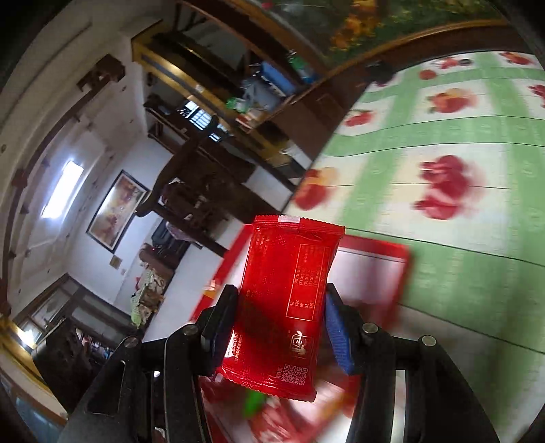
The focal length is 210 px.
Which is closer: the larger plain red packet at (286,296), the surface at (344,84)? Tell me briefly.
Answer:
Looks like the larger plain red packet at (286,296).
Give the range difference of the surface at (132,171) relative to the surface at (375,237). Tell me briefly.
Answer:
My estimate is 3557 mm.
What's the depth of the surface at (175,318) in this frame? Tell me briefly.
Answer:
It's 2750 mm away.
